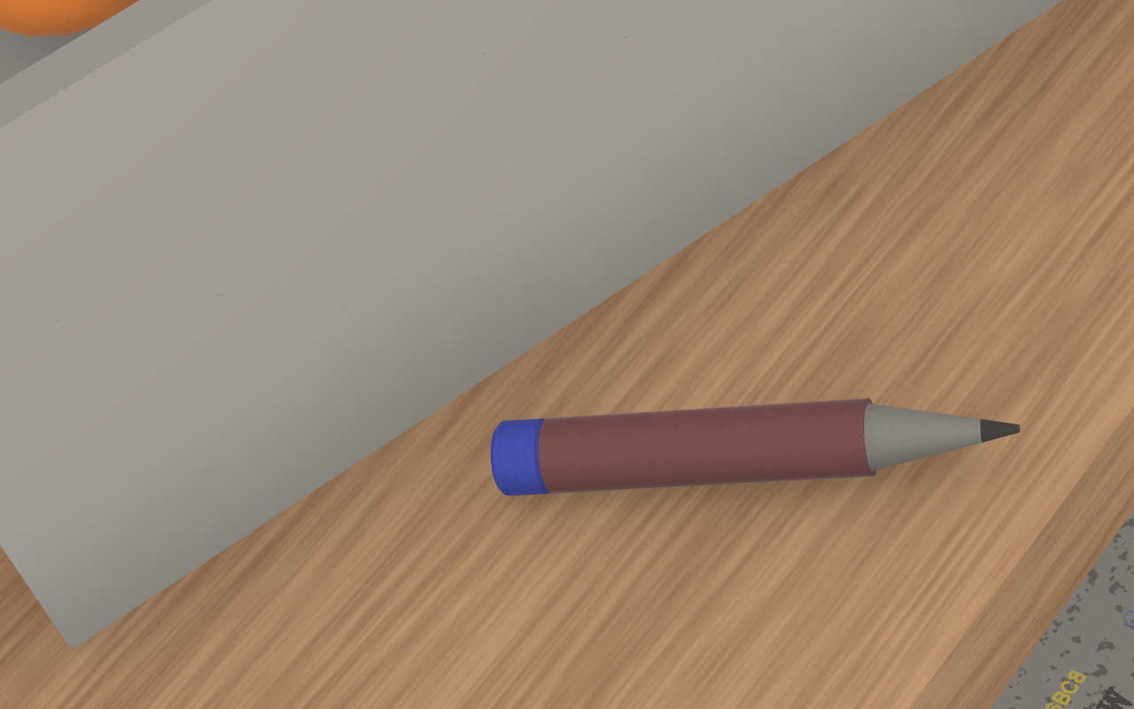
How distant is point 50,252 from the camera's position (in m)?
0.50

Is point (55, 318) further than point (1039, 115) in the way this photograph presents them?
No

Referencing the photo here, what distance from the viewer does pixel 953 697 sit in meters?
0.50

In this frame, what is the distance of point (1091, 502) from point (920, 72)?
11.8cm

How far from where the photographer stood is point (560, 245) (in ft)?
1.85

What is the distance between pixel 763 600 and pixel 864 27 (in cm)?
13.6

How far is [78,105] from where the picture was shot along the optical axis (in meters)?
0.48

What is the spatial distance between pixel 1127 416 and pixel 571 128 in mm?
126

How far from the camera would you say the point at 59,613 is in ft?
1.79

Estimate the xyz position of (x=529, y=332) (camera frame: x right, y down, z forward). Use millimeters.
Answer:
(-8, -5, 573)

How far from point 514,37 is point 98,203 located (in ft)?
0.29

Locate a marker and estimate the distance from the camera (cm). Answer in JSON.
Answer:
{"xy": [723, 445], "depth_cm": 52.4}

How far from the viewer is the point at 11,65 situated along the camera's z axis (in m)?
0.69

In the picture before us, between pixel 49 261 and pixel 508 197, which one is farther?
pixel 508 197

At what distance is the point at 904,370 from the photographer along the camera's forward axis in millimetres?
543

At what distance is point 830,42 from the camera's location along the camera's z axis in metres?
0.57

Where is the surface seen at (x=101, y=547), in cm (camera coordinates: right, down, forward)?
(-9.4, 3.9, 54.2)

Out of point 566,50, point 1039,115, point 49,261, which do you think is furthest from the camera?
point 1039,115
